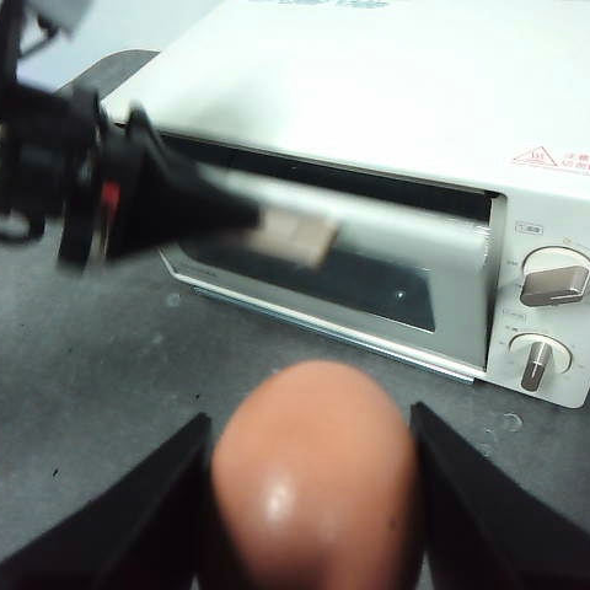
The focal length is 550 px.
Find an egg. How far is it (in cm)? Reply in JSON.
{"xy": [315, 507], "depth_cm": 8.7}
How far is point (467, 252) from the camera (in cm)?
31.6
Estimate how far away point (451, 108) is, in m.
0.32
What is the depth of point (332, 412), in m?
0.10
